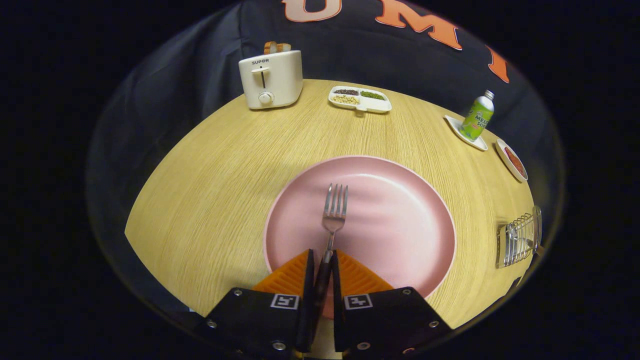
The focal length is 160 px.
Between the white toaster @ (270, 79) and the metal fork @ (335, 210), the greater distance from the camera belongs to the white toaster.
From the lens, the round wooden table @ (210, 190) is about 8.1 inches away.
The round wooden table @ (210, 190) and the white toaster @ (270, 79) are 11.0 inches apart.
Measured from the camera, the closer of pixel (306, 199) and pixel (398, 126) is pixel (306, 199).
